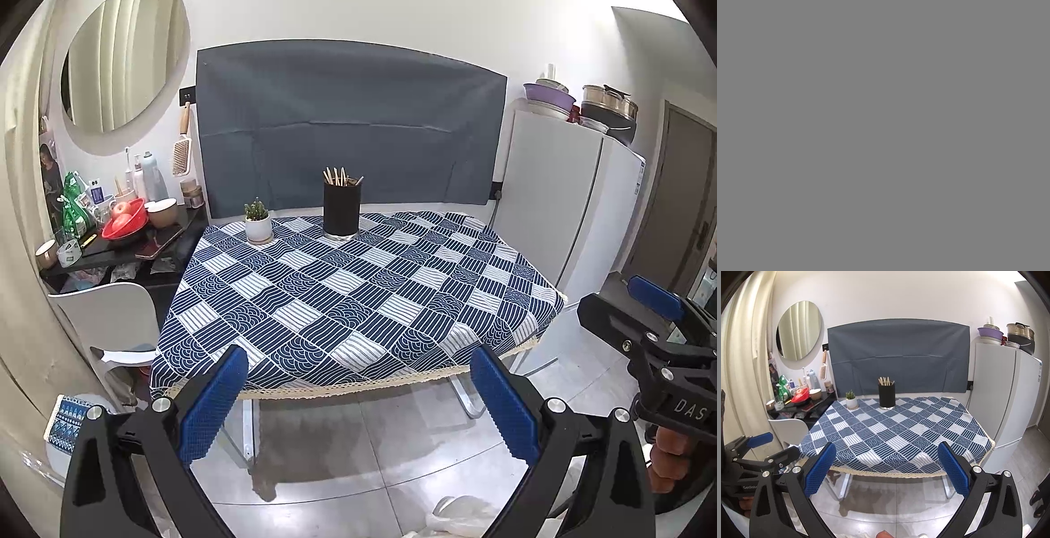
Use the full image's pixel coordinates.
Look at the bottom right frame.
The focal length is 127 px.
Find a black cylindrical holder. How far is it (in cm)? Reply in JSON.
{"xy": [887, 397], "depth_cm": 78.7}
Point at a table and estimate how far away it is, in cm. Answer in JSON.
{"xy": [895, 431], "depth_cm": 61.5}
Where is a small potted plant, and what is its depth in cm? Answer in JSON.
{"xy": [852, 399], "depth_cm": 81.6}
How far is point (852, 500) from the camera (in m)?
0.872
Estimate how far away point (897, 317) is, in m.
0.760
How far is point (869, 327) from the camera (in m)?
0.798
